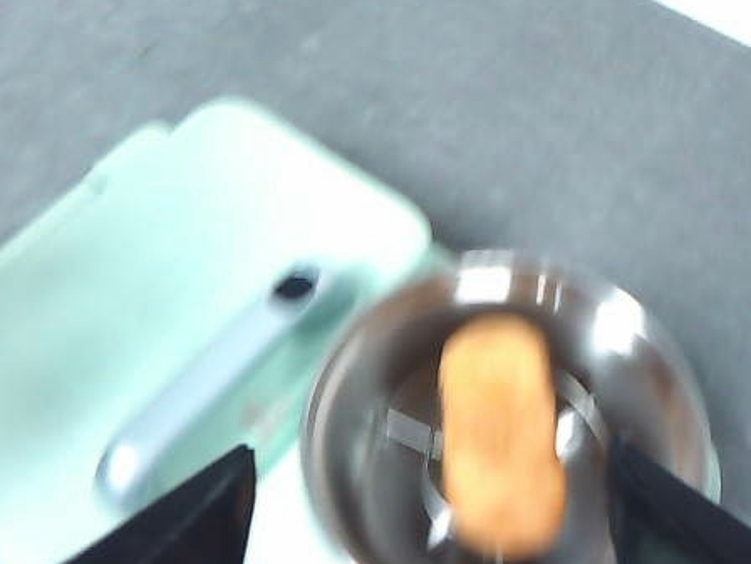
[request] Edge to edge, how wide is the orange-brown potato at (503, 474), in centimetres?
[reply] Something like 4.2 centimetres.
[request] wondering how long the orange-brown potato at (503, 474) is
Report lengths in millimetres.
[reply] About 97 millimetres.
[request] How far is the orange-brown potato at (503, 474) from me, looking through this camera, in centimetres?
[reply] Its depth is about 28.3 centimetres.
